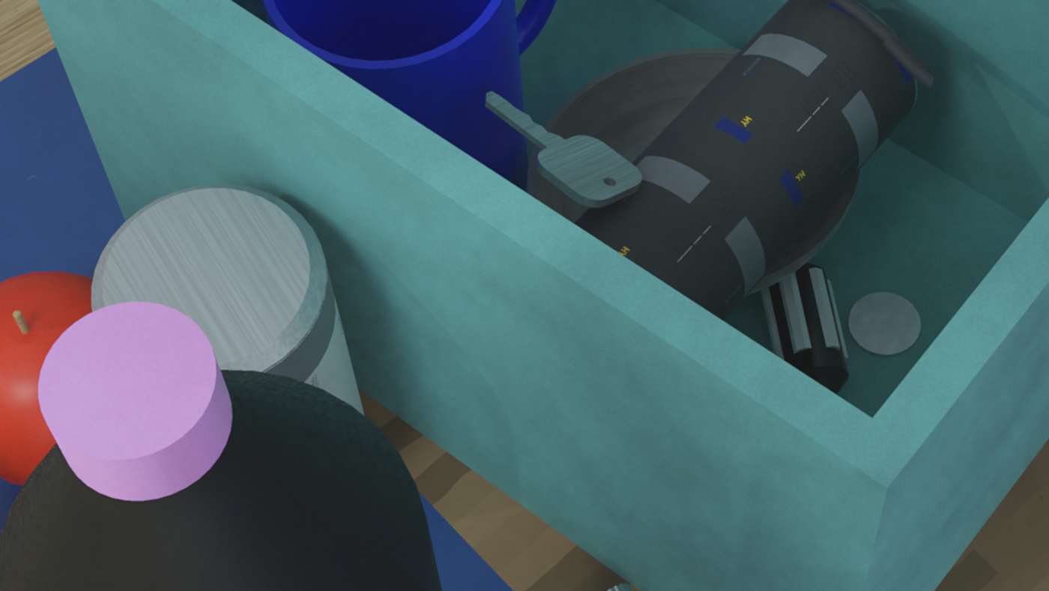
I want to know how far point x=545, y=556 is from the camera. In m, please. 0.669 meters
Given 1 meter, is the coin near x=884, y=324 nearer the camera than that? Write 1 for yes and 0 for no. 1
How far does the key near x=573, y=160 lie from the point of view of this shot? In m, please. 0.621 meters
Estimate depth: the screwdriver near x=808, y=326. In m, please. 0.678 meters
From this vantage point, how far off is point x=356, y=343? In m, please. 0.670 meters
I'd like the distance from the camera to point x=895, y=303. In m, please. 0.703 meters
